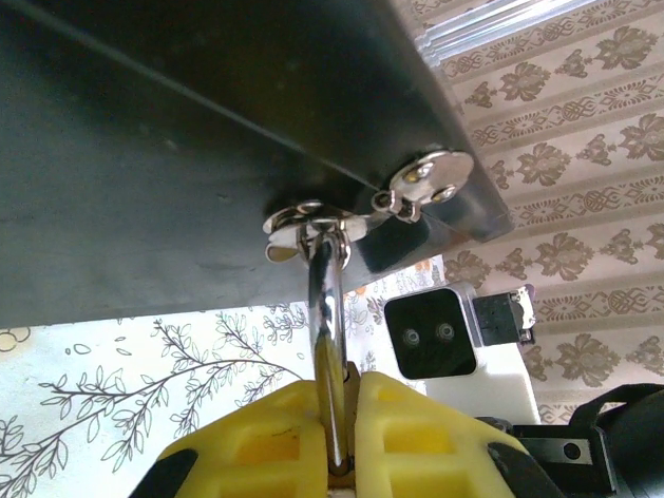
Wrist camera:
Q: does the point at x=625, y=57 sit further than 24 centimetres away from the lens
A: yes
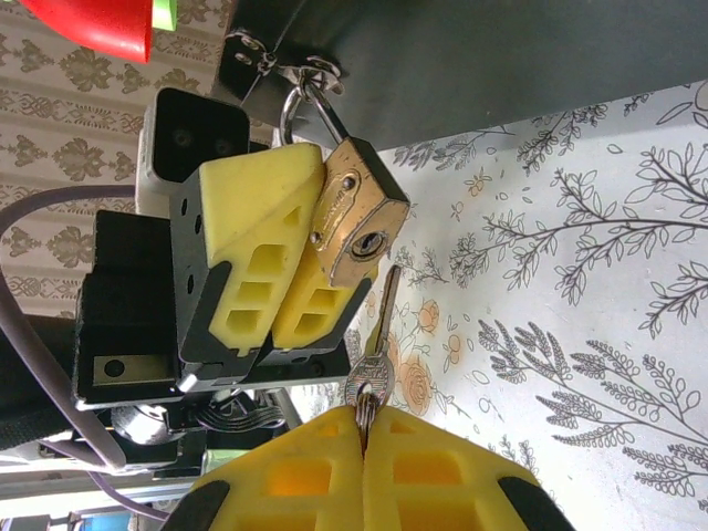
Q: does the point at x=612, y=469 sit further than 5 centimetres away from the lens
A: yes
